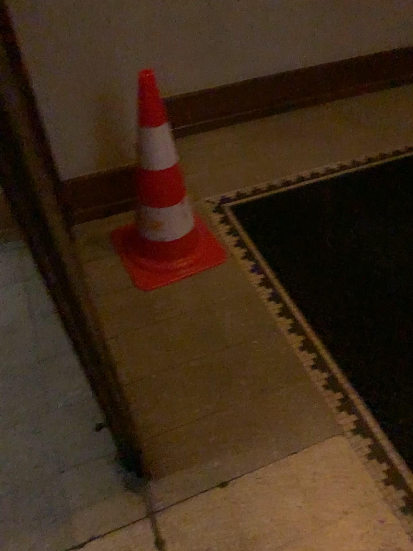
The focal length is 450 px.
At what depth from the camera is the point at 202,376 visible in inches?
59.9

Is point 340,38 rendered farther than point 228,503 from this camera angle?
Yes

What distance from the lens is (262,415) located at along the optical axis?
4.68 ft

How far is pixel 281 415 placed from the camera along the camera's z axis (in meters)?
1.42

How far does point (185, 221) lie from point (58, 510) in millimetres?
1054

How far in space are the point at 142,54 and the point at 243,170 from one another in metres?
0.73

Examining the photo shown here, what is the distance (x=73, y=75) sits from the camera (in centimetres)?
163

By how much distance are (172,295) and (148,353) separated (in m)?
0.27

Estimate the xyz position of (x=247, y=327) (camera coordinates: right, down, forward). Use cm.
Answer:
(15, 21, 165)

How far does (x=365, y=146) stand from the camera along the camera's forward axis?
7.99 ft

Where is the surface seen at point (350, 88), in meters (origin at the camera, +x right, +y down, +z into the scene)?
(0.87, -1.09, 2.72)

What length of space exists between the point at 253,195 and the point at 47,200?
169 cm

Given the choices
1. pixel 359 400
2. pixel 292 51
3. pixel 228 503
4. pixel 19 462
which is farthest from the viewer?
pixel 292 51

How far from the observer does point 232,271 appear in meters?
1.84

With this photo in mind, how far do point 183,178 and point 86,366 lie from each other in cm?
153

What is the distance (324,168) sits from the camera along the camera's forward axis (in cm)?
231

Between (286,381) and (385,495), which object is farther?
(286,381)

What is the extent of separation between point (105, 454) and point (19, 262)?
91cm

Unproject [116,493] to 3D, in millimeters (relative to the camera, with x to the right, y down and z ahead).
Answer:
(-251, 627, 1278)

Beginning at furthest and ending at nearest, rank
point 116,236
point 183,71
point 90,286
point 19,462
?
point 183,71 > point 116,236 > point 90,286 > point 19,462

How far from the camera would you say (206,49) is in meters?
2.26

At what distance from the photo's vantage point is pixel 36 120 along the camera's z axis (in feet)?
1.61

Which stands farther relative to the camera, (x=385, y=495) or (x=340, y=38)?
(x=340, y=38)
